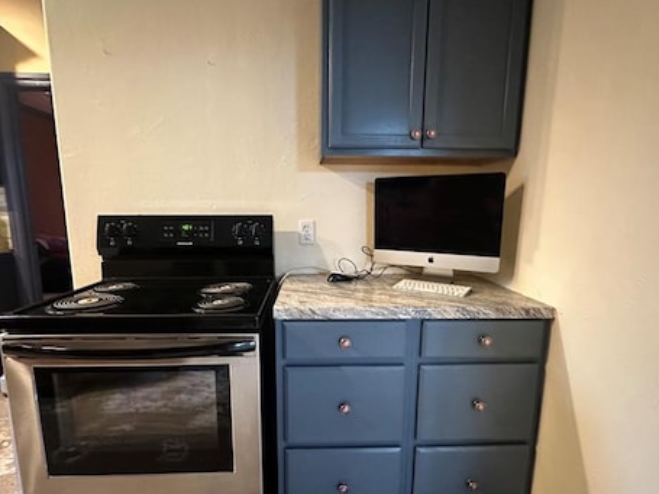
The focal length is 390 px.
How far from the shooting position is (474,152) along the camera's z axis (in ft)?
5.23

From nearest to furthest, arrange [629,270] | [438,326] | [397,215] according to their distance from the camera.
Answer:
[629,270] → [438,326] → [397,215]

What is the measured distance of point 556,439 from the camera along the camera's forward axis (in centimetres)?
131

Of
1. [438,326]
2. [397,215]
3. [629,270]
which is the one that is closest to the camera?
[629,270]

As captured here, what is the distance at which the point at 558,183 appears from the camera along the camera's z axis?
1.37m

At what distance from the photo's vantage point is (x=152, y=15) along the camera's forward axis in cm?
174

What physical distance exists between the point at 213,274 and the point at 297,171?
613 mm

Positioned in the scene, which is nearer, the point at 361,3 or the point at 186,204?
the point at 361,3

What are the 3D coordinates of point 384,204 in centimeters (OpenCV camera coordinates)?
(24, -18, 174)

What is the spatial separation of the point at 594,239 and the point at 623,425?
1.70ft

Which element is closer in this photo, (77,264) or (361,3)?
(361,3)

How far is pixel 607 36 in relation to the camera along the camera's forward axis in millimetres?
1175

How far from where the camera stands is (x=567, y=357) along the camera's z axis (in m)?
1.28

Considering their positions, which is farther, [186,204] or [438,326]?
[186,204]

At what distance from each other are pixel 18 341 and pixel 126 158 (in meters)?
0.95

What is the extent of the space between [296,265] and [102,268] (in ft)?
2.89

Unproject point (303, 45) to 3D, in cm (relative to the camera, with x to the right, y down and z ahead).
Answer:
(-12, -88, 180)

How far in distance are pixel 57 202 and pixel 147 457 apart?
15.7ft

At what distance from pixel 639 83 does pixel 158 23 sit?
5.78 ft

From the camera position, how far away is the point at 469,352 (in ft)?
4.45

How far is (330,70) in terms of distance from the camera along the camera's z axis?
153 centimetres

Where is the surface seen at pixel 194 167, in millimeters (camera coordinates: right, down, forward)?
(-620, -358, 1823)

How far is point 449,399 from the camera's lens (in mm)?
1377
